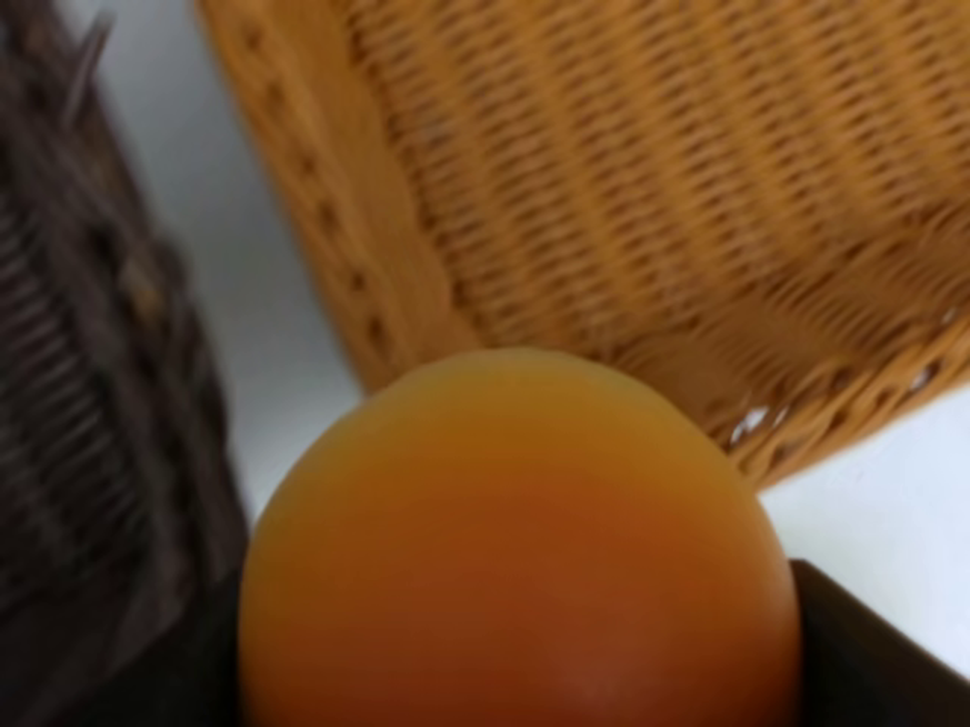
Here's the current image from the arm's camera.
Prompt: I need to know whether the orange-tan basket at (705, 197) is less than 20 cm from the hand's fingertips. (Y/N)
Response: Y.

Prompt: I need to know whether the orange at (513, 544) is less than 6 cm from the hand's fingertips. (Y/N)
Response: Y.

